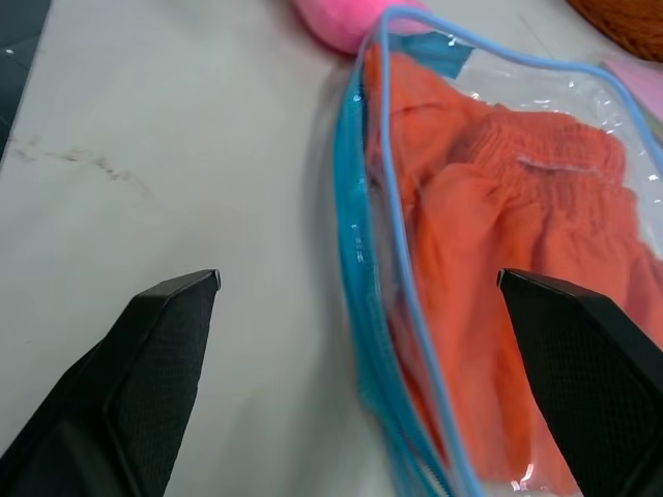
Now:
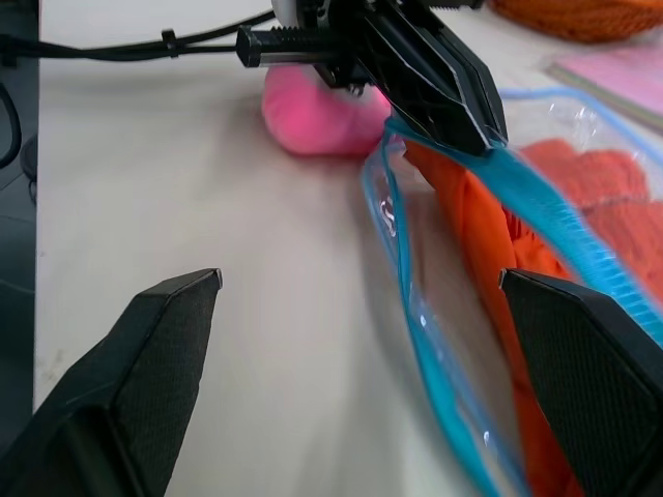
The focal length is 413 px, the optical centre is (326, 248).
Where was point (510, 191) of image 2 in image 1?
moved
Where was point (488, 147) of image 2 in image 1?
moved
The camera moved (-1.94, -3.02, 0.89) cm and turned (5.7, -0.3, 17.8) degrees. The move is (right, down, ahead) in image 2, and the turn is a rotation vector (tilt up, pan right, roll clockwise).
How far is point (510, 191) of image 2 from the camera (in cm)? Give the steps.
In image 1: it moved, so can't triangulate
Depth by eye ≈ 13.8 cm
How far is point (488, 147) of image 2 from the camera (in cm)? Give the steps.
In image 1: it moved, so can't triangulate
Depth by eye ≈ 13.2 cm
